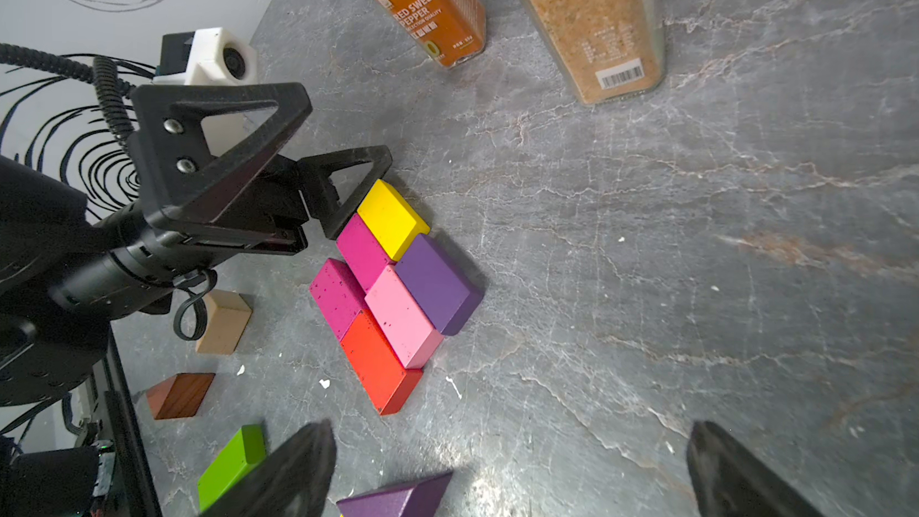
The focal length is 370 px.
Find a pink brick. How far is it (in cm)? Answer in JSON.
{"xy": [413, 337], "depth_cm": 22.1}
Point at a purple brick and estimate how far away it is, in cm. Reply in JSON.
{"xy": [446, 295], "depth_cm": 21.8}
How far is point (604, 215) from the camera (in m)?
0.199
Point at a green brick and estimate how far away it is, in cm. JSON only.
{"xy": [243, 452], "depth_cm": 27.0}
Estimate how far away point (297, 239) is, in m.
0.284
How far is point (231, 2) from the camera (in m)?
0.569
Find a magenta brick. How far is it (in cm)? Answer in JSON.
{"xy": [365, 256], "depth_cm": 26.4}
